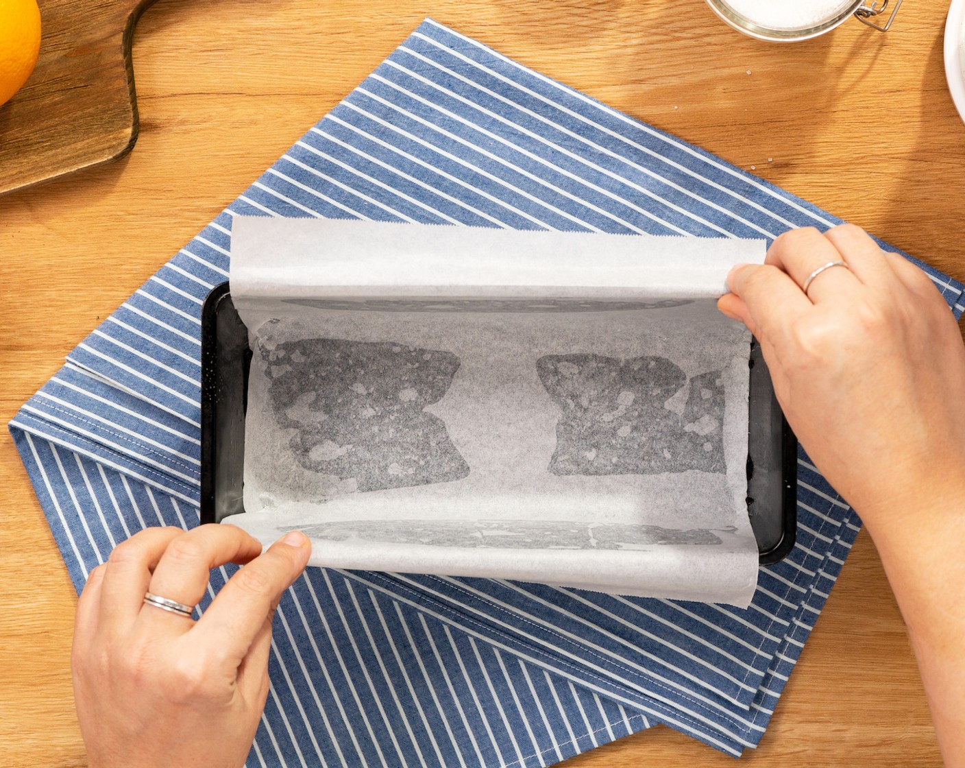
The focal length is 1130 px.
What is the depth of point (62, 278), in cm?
61.6
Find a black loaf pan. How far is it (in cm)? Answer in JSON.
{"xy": [234, 399], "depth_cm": 57.3}
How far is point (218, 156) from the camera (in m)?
0.61
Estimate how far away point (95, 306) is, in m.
0.62
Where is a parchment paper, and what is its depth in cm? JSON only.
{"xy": [500, 403], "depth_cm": 59.4}
